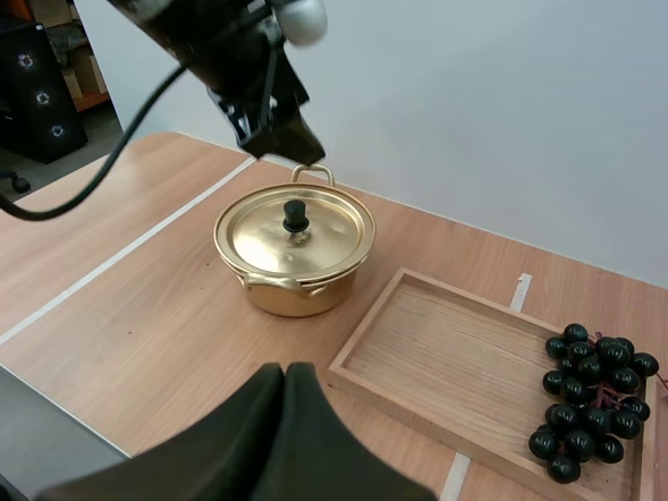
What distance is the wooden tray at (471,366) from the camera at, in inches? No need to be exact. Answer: 16 in
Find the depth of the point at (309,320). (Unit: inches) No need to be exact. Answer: 18 in
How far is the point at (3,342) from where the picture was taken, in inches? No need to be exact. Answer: 17 in
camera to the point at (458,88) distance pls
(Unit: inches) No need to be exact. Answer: 20 in
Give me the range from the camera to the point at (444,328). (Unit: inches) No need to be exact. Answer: 18 in
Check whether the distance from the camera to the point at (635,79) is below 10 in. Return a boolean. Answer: False
